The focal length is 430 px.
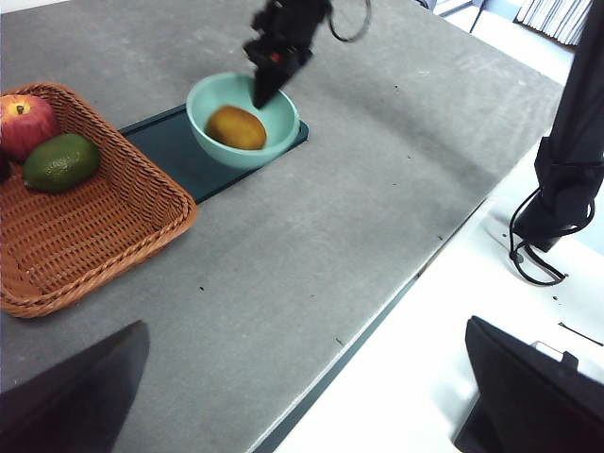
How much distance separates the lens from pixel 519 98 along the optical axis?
2.864 ft

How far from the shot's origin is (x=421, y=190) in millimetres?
638

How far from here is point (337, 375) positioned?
43.5 centimetres

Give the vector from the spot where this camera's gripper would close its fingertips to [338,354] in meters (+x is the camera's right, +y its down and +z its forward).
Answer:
(0.030, 0.103, 0.324)

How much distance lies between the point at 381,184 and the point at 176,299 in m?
0.334

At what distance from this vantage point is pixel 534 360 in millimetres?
93

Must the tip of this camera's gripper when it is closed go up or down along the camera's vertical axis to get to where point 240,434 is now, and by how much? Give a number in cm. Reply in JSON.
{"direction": "down", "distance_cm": 15.4}

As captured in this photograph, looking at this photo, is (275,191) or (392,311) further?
(275,191)

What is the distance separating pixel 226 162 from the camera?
56.6 centimetres

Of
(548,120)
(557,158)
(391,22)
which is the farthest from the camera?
(391,22)

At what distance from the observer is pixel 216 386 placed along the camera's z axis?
1.324 feet

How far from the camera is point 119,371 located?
10.5 cm

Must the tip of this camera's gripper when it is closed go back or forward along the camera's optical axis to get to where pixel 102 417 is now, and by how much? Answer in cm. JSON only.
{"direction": "back", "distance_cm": 2.4}

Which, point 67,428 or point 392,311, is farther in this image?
point 392,311

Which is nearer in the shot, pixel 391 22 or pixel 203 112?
pixel 203 112

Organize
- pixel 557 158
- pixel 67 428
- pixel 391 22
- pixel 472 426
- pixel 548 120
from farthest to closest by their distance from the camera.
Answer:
pixel 391 22
pixel 548 120
pixel 557 158
pixel 472 426
pixel 67 428

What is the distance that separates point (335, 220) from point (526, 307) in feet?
0.850

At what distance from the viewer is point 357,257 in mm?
533

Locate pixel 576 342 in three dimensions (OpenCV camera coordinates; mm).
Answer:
(317, 137, 511)

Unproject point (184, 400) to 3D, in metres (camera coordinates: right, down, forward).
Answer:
(-0.113, 0.158, 0.390)

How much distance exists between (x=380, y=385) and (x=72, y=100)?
486 millimetres

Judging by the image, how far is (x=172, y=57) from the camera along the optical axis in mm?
732

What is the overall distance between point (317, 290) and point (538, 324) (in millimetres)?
271

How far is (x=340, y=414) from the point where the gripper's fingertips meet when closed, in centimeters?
32.4

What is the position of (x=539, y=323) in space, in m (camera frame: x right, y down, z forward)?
(0.278, 0.116, 0.519)

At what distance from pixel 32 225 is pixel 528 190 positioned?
2.246ft

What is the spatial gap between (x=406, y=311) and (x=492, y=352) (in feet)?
1.324
